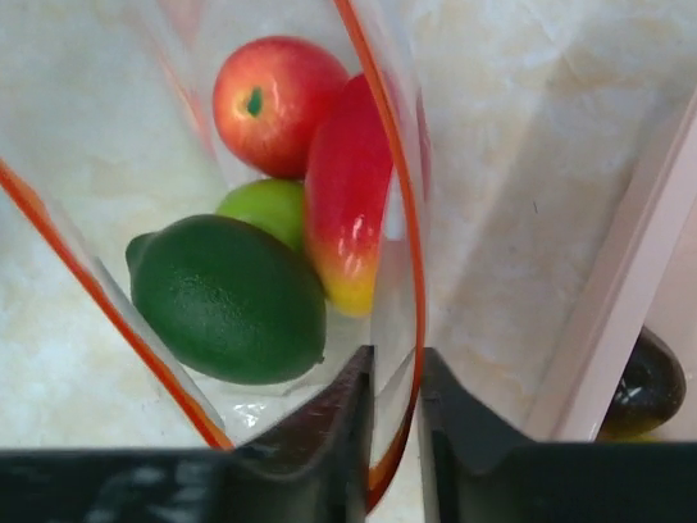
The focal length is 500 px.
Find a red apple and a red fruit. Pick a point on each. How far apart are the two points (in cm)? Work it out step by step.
Red apple: pixel (279, 83), depth: about 24.8 cm
Red fruit: pixel (351, 160), depth: about 21.6 cm
Difference across the image: about 6.1 cm
Depth difference = 24.8 - 21.6 = 3.2 cm
Distance = sqrt(difference across the image^2 + depth difference^2) = sqrt(6.1^2 + 3.2^2) = 6.9 cm
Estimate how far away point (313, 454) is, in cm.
7.2
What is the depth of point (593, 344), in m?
0.175
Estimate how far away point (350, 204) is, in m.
0.215
